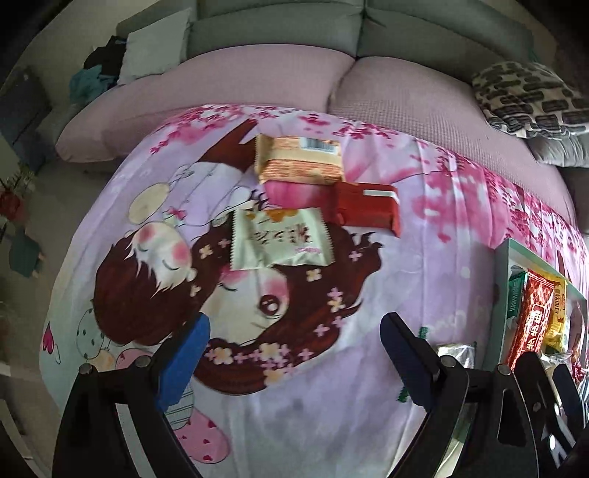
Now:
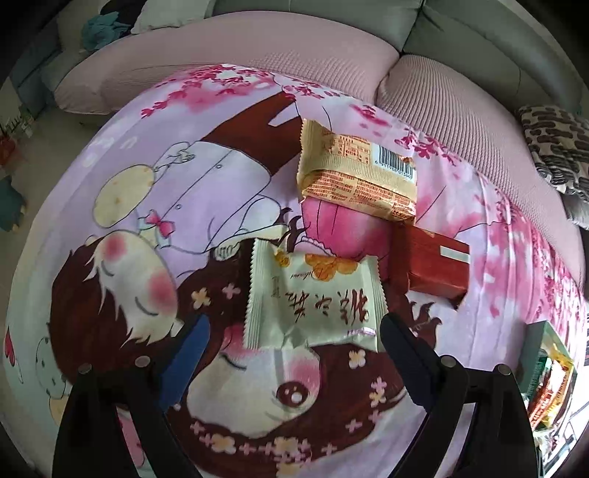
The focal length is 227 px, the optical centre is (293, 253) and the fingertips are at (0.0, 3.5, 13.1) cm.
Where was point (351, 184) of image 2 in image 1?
[288, 164]
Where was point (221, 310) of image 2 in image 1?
[218, 255]
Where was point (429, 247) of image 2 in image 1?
[354, 192]
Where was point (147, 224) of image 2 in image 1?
[168, 215]
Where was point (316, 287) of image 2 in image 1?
[273, 226]
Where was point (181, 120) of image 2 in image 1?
[180, 152]
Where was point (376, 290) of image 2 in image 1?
[319, 227]
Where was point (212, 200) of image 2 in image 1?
[208, 194]
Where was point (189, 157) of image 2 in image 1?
[190, 173]
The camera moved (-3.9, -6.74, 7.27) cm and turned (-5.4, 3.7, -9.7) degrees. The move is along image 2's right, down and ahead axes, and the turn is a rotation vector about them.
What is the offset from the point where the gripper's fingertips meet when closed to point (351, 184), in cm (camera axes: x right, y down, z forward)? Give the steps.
Match in image 1: (288, 164)
Lens distortion: small
With the camera's turn undone = (288, 164) rotated by (5.4, -3.7, 9.7) degrees = (290, 137)
Shift in x = 290 - 351 = -61 px
Pixels from centre = 290 - 293 = -3 px
Depth = (focal length · move right - pixels from centre · move ahead) / shift = (227 · (-3.9) - (-3) · 7.27) / (-61) = (-885.3 - (-21.81)) / (-61) = -863.49 / (-61) = 14.2 cm
Right of the camera ≈ 3.8 cm
Down from the camera ≈ -4.6 cm
Offset = (right, down, depth) - fingertips = (3.8, -4.6, 14.2) - (0.0, 3.5, 13.1) = (3.8, -8.1, 1.1) cm
Would closing now pinch that exact spot? no
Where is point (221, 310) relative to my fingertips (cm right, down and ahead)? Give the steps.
Match in image 1: (218, 255)
Lens distortion: small
With the camera's turn undone = (218, 255) rotated by (5.4, -3.7, 9.7) degrees = (203, 219)
Shift in y = 219 - 310 = -91 px
Pixels from centre = 219 - 253 = -34 px
Depth = (focal length · move down - pixels from centre · move ahead) / shift = (227 · (-6.74) - (-34) · 7.27) / (-91) = (-1529.98 - (-247.18)) / (-91) = -1282.8 / (-91) = 14.1 cm
Right of the camera ≈ -4.8 cm
Down from the camera ≈ 3.8 cm
Offset = (right, down, depth) - fingertips = (-4.8, 3.8, 14.1) - (0.0, 3.5, 13.1) = (-4.8, 0.3, 1.0) cm
Would closing now pinch that exact spot? maybe
